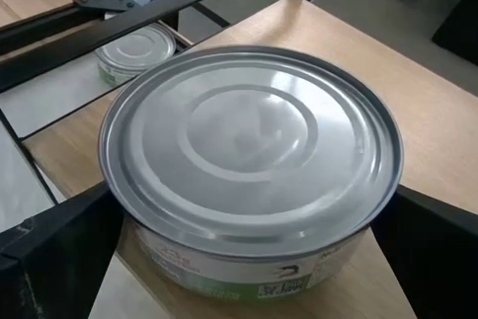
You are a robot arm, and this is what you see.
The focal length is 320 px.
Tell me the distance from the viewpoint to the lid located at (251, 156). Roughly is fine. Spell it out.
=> Ten centimetres.
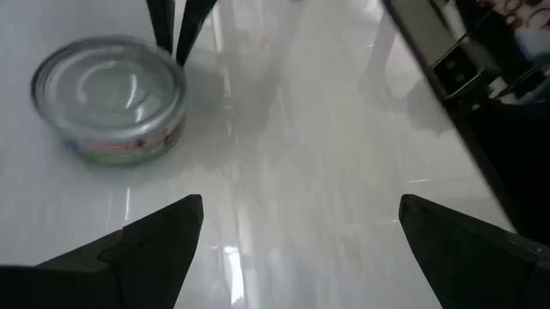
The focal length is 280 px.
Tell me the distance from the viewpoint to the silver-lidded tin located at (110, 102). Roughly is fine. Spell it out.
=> Seventeen centimetres.
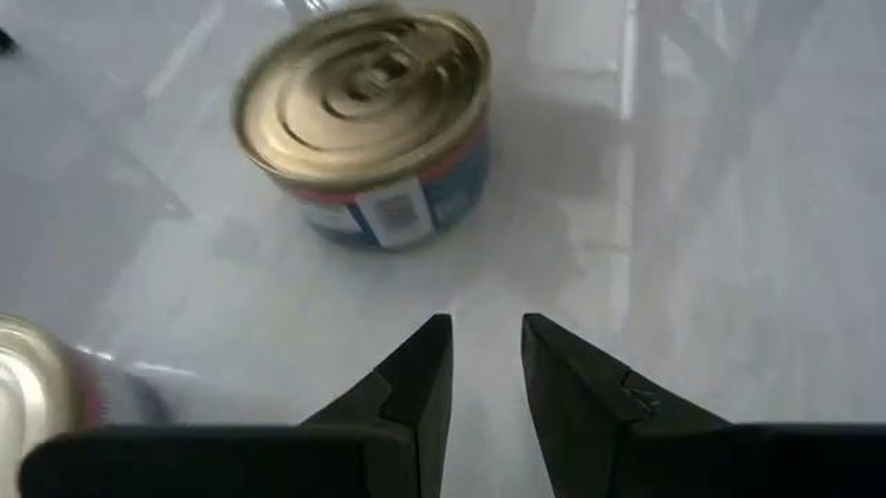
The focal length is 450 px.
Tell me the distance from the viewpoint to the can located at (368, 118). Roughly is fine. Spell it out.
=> Fourteen centimetres.
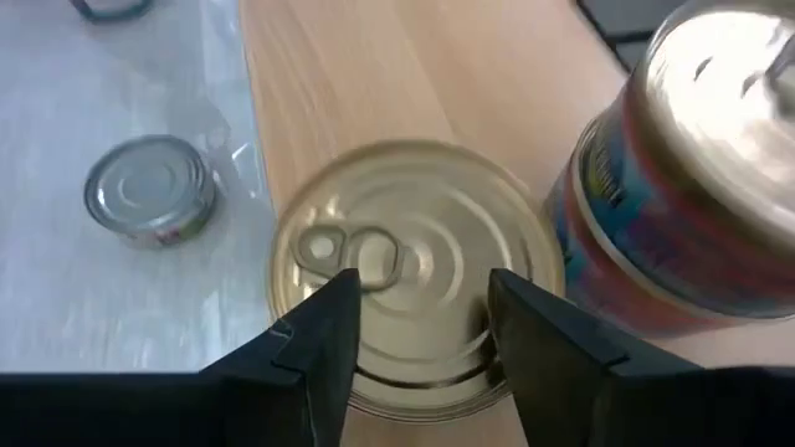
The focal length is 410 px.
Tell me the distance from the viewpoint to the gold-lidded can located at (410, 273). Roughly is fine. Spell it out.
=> Twelve centimetres.
